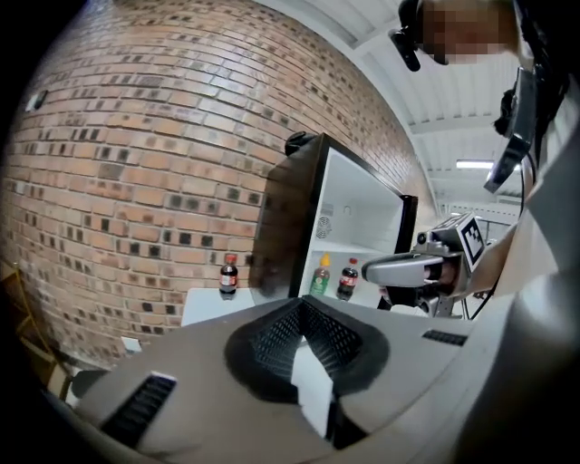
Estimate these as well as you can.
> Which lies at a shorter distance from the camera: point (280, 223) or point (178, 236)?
point (280, 223)
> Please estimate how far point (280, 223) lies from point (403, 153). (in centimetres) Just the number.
184.0
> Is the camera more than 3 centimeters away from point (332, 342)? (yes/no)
yes
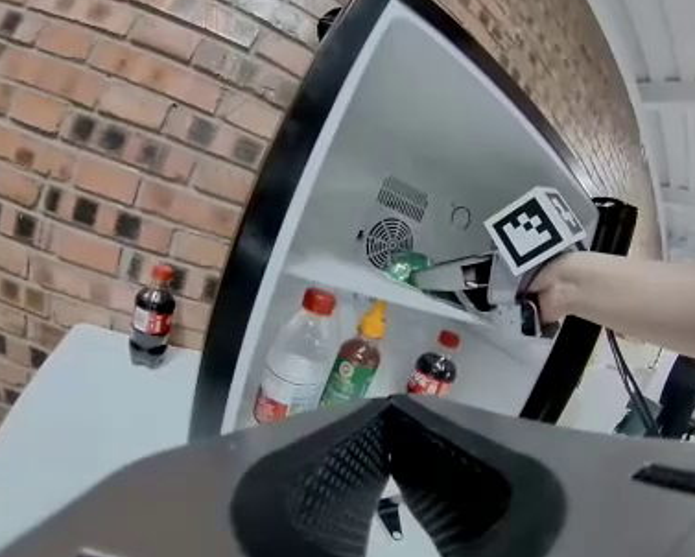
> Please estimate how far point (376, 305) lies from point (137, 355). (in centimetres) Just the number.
36.3
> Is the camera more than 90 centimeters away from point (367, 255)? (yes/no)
no
